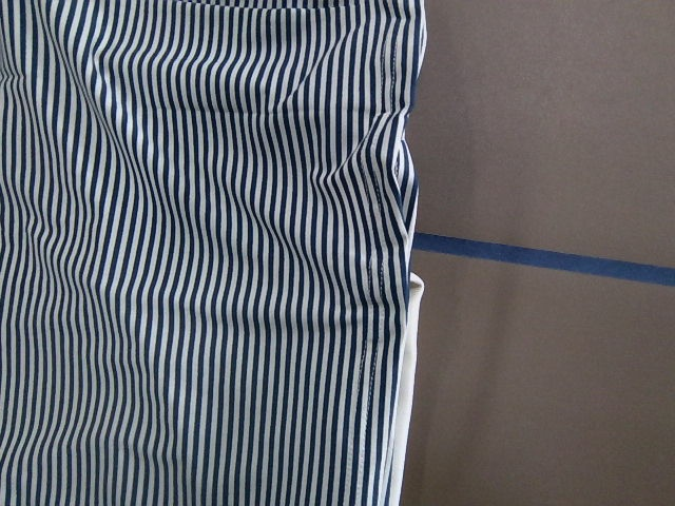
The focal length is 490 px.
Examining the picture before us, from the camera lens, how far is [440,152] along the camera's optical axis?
0.923ft

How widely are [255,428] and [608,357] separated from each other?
201 millimetres

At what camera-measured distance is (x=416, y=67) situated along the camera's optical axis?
261 mm

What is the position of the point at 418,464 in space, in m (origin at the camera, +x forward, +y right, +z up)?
(0.276, 0.045, -0.121)

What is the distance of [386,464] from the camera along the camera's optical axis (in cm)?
26.7

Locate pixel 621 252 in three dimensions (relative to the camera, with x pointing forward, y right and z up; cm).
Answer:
(27.2, 15.8, -0.1)

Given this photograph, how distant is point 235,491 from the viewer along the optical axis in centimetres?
27.7

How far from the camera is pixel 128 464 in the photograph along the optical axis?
0.926 feet

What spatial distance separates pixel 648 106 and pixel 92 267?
33.3 centimetres

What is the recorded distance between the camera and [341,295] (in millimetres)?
271

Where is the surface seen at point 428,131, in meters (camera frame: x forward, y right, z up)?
(0.282, 0.052, 0.070)

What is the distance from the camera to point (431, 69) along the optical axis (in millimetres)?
284

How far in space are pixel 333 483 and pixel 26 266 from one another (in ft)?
0.742

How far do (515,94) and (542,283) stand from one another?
10.9cm

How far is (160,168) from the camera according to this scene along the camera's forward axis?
0.287m

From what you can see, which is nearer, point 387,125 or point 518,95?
point 387,125

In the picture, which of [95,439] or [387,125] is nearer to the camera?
[387,125]

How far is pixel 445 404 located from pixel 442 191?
121 millimetres

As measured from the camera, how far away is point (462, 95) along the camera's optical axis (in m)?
0.282

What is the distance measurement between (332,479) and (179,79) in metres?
0.244
